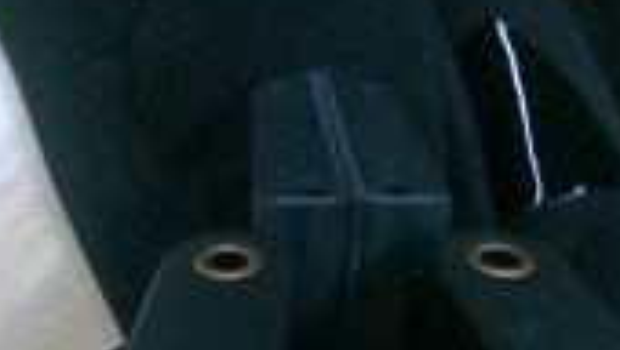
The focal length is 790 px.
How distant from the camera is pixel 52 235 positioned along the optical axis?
10.5cm

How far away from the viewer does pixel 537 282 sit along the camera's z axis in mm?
73

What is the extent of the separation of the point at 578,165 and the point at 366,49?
0.105ft

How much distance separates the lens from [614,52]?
0.379 feet

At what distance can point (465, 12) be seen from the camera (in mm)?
113

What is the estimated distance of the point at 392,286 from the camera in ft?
0.275

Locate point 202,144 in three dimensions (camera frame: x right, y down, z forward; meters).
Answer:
(-0.014, -0.004, 0.099)

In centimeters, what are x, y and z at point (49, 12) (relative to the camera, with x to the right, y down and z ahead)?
(-3.8, -2.4, 11.3)

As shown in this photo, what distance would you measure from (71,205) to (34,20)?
29mm

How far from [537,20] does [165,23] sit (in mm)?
52

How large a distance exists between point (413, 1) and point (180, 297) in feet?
0.195

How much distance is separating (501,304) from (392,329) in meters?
0.018

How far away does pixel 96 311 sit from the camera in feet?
0.340

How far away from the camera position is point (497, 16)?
113 mm

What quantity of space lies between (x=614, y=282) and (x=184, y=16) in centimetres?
6.5

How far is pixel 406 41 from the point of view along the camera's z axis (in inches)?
4.23

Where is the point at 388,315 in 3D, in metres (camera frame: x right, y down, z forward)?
(0.008, 0.015, 0.085)

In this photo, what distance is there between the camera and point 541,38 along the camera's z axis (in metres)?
0.113
